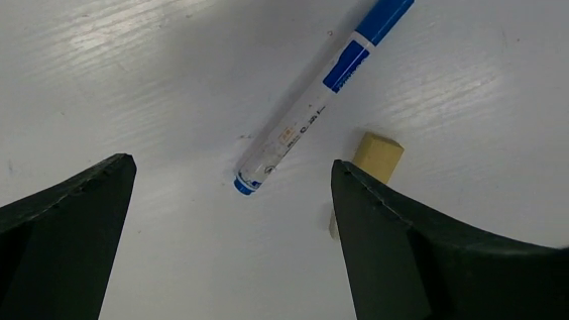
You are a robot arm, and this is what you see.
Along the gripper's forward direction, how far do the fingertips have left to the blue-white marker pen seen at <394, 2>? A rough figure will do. About 97 millimeters.
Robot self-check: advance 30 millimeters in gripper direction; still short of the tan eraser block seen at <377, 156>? yes
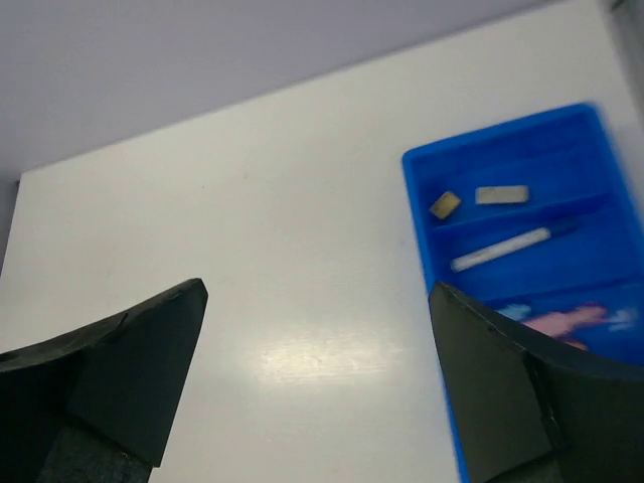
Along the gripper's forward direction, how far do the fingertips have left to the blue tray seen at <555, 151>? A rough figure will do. About 297 millimeters.
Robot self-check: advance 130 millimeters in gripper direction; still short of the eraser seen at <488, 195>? yes
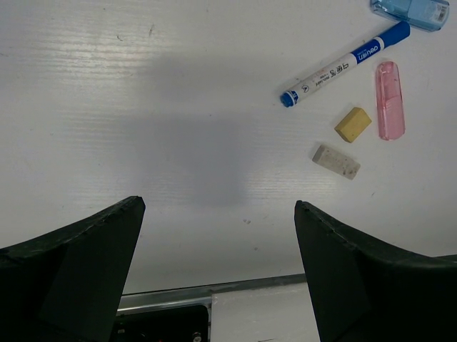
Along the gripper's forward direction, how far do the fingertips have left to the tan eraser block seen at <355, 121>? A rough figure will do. About 148 millimeters.
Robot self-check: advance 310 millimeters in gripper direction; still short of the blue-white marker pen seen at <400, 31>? no
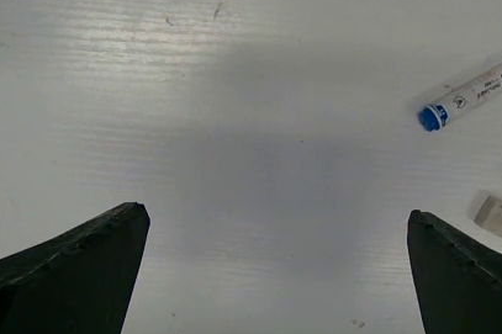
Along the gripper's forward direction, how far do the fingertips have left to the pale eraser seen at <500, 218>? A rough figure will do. About 85 millimeters.
